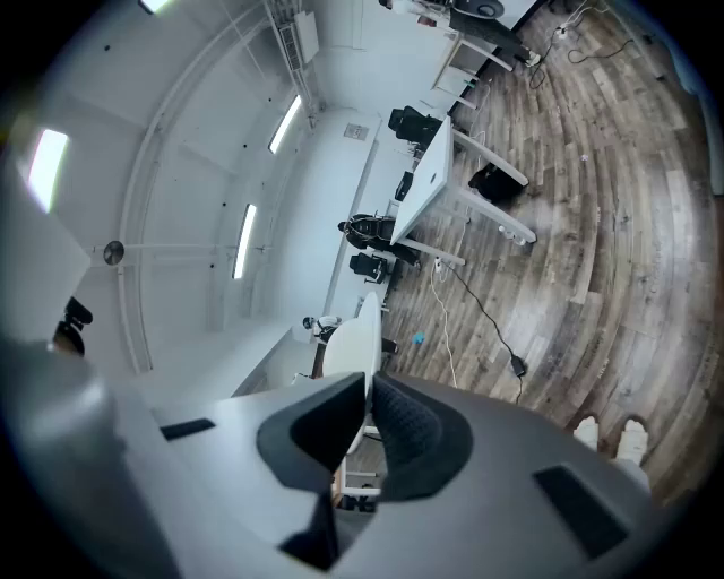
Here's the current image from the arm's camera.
[request] How far is it from the point at 298,369 over to the point at 242,301?
A: 1.00m
B: 2.10m
C: 0.48m
[reply] B
[request] Is distance camera to the point at 275,245 smaller than 2m?
A: Yes
B: No
[reply] B
[request] For this image, is the camera closer to the point at 217,374 or not, when compared with the point at 298,369?
A: No
B: Yes
[reply] B
[request] Can you see whether the point at 234,153 or the point at 309,249 is farther from the camera?
A: the point at 309,249
B: the point at 234,153
[reply] A
[request] How far into the scene is the point at 242,301, counting from the camera?
A: 3.39m
B: 5.07m
[reply] A
[request] How far is the point at 275,245 located from the point at 309,249?
A: 0.82m
B: 0.42m
[reply] A
